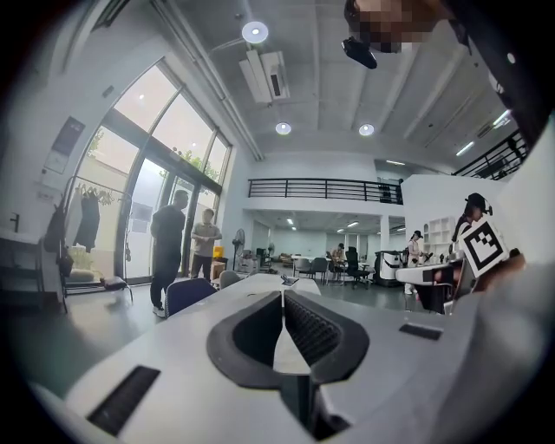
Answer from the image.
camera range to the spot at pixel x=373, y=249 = 17.3 feet
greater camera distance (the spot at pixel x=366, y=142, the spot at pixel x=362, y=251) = the spot at pixel x=362, y=251
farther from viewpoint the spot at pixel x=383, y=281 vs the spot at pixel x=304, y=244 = the spot at pixel x=304, y=244
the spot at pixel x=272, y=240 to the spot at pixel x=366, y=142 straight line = 20.3 feet
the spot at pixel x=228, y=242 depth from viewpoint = 13.3 feet
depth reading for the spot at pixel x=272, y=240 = 21.4 feet
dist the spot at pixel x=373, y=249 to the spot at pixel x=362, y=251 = 1.8 feet
